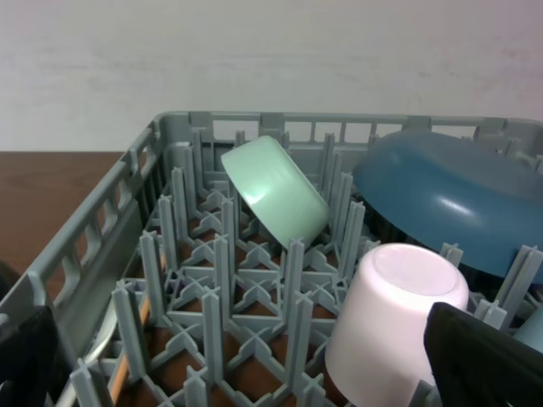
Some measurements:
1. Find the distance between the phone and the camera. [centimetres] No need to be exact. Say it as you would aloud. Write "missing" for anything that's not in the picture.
missing
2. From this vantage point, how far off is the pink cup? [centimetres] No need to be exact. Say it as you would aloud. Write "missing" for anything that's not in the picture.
twenty centimetres
